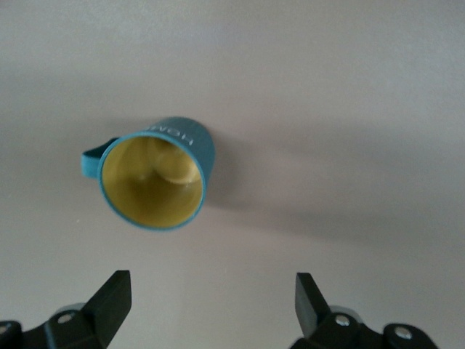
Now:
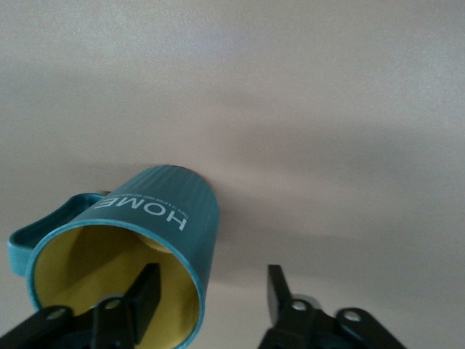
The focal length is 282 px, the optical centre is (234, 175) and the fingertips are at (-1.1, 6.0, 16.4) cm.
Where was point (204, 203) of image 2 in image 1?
[204, 138]
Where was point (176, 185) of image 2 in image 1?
[185, 125]
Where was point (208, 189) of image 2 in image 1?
[206, 132]
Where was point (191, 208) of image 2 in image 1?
[196, 137]
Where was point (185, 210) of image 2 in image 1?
[192, 137]
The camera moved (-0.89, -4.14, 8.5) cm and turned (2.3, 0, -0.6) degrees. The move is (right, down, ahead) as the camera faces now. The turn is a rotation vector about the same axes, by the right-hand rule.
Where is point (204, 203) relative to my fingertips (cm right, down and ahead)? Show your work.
Match in image 1: (204, 138)
Lens distortion: small
With the camera's turn undone = (204, 138) rotated by (-2.3, 0, 0.6) degrees = (204, 149)
Shift in y = 149 − 203 = -54 px
Pixels from centre = 149 − 175 = -26 px
Depth = (focal length × move down − pixels from centre × move ahead) / shift = (282 × (-4.14) − (-26) × 8.5) / (-54) = (-1167.48 − (-221)) / (-54) = -946.48 / (-54) = 17.5 cm
Right of the camera = (x − centre x) × depth / focal length = (204 − 234) × 17.5 / 282 = -1.9 cm
Down from the camera = (y − centre y) × depth / focal length = (203 − 175) × 17.5 / 282 = 1.7 cm
Offset = (right, down, depth) − fingertips = (-1.9, 1.7, 17.5) − (-1.1, 6.0, 16.4) = (-0.8, -4.3, 1.1) cm
Between the fingers? no
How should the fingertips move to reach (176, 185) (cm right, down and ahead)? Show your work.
Match in image 1: (185, 125)
Lens distortion: small
With the camera's turn undone = (185, 125) rotated by (-2.3, 0, 0.6) degrees = (186, 136)
Shift in y = 136 − 185 = -49 px
Pixels from centre = 136 − 175 = -39 px
Depth = (focal length × move down − pixels from centre × move ahead) / shift = (282 × (-4.14) − (-39) × 8.5) / (-49) = (-1167.48 − (-331.5)) / (-49) = -835.98 / (-49) = 17.1 cm
Right of the camera = (x − centre x) × depth / focal length = (176 − 234) × 17.1 / 282 = -3.5 cm
Down from the camera = (y − centre y) × depth / focal length = (185 − 175) × 17.1 / 282 = 0.6 cm
Offset = (right, down, depth) − fingertips = (-3.5, 0.6, 17.1) − (-1.1, 6.0, 16.4) = (-2.4, -5.4, 0.7) cm
Between the fingers? no
